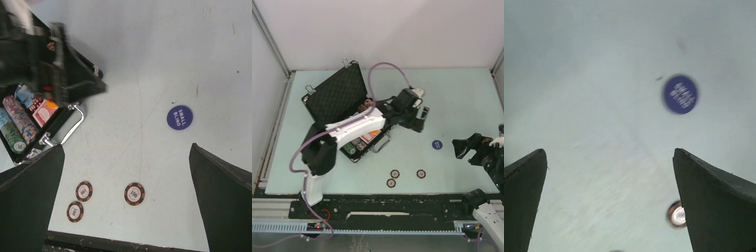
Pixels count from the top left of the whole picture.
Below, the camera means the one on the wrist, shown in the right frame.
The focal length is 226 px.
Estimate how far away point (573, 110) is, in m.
0.259
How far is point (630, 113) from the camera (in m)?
0.274
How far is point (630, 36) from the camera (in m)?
0.261
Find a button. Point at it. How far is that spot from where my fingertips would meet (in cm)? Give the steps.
Where the fingertips would meet: pixel (609, 153), depth ≈ 14.9 cm
Button: pixel (679, 94), depth ≈ 28.4 cm
Ahead = object depth − fingertip depth = 28.4 − 14.9 = 13.5 cm
Right of the fingertips ≈ 8.7 cm
Down from the fingertips ≈ -5.9 cm
Straight-line distance = √(ahead² + right² + down²) = √(13.5² + 8.7² + (-5.9)²) = 17.1 cm
